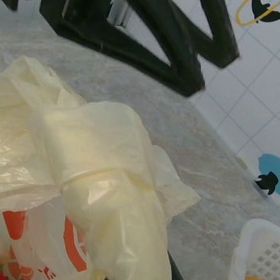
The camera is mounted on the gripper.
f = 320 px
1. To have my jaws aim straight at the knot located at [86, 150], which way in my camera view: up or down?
up
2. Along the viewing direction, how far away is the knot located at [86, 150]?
79 millimetres
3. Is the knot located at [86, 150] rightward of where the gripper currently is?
no
